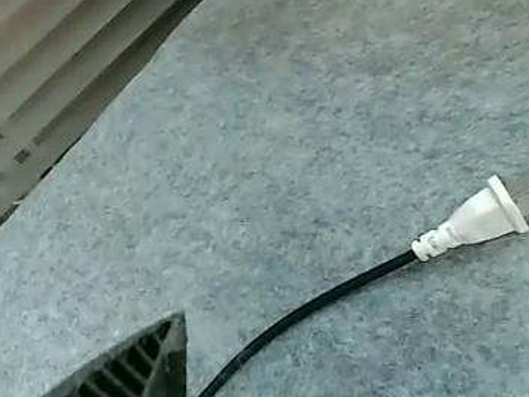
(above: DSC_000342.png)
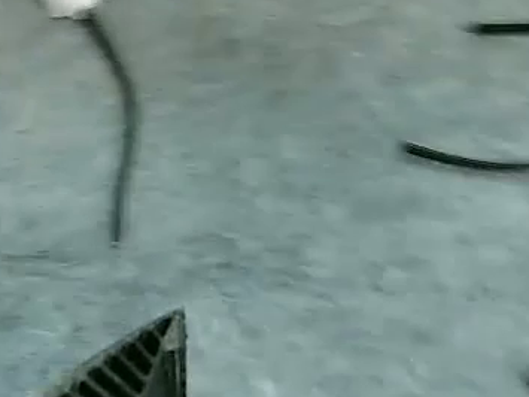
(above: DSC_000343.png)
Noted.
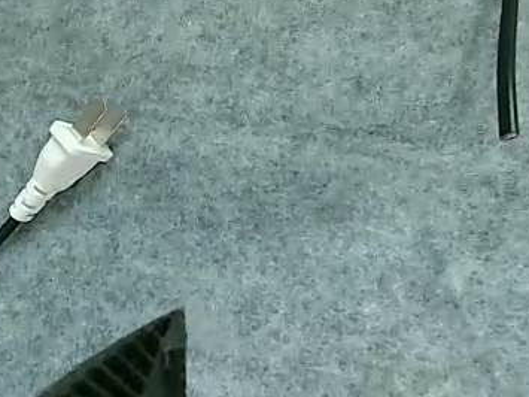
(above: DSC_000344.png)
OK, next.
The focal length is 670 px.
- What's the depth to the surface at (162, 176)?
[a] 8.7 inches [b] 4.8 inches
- a
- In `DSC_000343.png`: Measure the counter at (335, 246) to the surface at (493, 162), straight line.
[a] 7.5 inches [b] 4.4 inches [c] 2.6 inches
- c
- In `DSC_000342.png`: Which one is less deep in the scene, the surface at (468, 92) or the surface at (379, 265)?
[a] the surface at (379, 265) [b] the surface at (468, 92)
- a
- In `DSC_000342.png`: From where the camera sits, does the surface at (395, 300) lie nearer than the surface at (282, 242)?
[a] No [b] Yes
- b
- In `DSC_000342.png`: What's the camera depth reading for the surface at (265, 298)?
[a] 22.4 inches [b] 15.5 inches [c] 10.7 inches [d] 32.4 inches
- c
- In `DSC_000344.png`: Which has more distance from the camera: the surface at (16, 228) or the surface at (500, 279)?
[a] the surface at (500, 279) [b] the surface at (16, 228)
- b
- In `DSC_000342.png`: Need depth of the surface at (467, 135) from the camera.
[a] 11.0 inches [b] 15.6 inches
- a
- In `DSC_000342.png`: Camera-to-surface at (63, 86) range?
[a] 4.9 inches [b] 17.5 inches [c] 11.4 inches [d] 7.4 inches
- b
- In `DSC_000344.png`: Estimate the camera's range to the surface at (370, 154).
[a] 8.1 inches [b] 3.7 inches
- a
